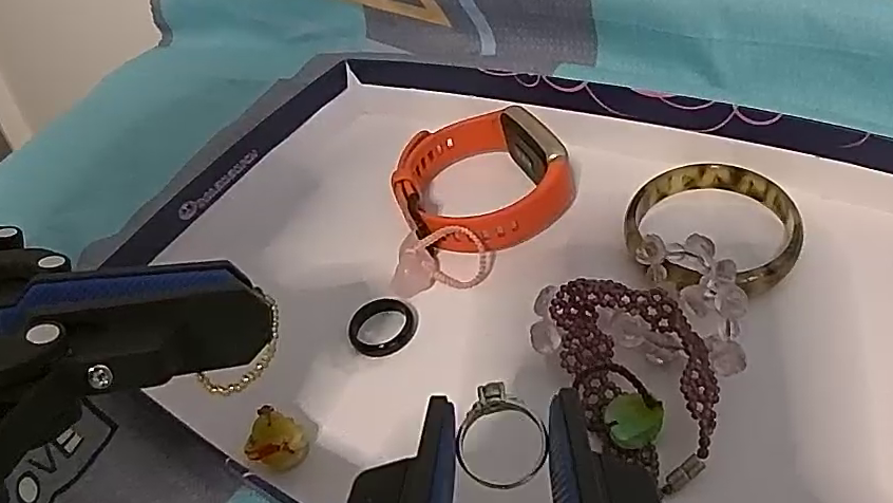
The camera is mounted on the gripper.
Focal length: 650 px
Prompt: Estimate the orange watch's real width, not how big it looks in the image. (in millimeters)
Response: 61

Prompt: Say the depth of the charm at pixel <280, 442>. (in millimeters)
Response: 171

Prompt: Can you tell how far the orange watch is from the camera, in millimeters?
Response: 232

